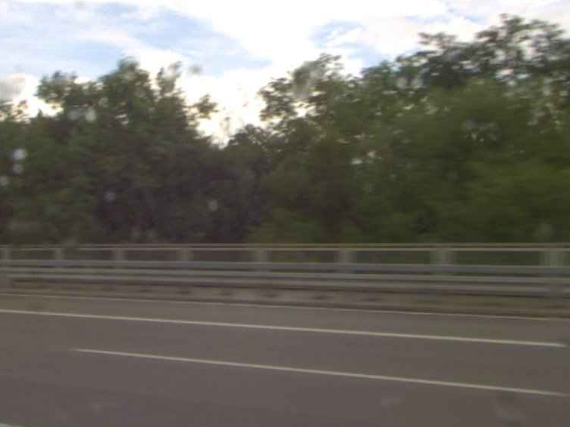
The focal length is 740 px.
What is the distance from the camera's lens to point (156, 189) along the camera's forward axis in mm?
38758

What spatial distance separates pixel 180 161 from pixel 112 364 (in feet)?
90.8

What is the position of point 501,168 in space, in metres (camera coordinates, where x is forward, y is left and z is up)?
(26.43, -7.24, 1.44)

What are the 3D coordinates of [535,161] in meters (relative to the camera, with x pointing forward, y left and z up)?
(23.24, -7.33, 1.48)

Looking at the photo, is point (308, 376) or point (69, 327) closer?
point (308, 376)

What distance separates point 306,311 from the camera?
16220 millimetres

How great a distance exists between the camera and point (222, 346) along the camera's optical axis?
1083 cm

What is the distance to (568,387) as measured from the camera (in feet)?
27.1

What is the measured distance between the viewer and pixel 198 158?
37059 millimetres

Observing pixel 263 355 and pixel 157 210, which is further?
pixel 157 210

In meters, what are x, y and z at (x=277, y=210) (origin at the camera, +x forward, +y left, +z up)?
(34.49, 0.42, 0.12)

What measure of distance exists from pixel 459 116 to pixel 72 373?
20.4 meters

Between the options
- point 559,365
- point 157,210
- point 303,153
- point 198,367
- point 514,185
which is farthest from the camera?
point 303,153

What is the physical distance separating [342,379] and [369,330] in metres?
4.85

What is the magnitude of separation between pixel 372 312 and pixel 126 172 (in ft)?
65.6

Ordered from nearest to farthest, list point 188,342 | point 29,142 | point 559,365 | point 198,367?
point 198,367
point 559,365
point 188,342
point 29,142

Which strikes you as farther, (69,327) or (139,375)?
(69,327)

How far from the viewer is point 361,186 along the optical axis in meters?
36.8

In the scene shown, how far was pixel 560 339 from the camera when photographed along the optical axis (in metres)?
12.0

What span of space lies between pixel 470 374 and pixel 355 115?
3066 centimetres

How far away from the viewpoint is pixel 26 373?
8.23 meters

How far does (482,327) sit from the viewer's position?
13652mm

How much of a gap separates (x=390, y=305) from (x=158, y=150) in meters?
18.8
